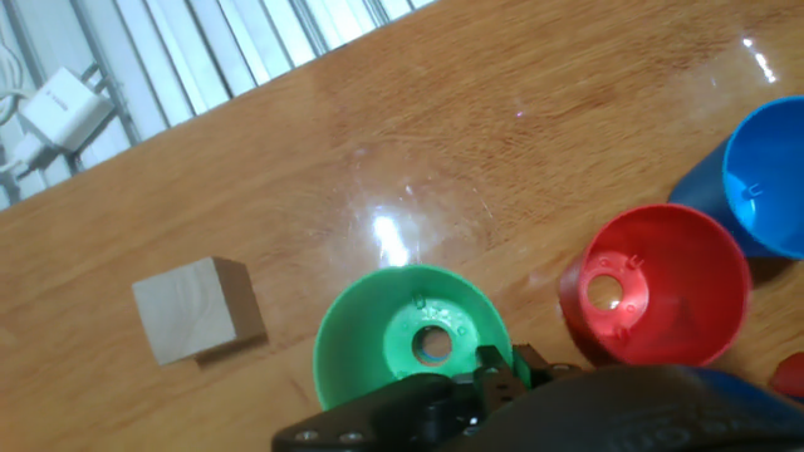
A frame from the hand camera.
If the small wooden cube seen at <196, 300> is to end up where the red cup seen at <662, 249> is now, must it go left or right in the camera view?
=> right
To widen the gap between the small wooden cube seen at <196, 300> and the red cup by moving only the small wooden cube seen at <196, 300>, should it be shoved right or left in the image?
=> left
